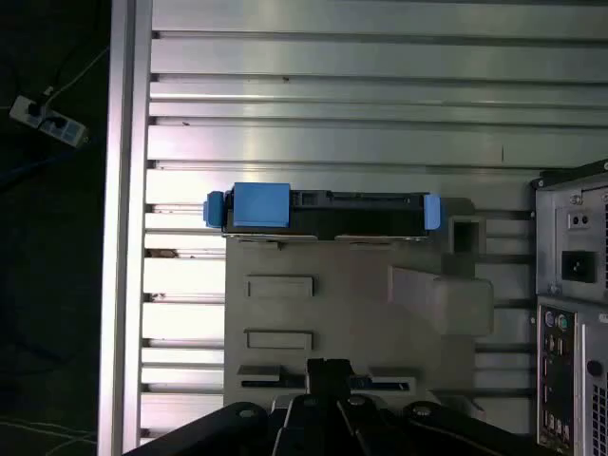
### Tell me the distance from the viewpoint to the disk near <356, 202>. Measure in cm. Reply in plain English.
I'd say 18.2 centimetres.

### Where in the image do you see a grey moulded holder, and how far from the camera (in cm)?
<351, 286>, 32.5 centimetres

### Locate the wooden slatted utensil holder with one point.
No wooden slatted utensil holder in view, so I can't say.

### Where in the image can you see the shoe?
I can't see the shoe here.

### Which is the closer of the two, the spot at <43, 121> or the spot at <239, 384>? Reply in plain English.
The spot at <239, 384> is closest.

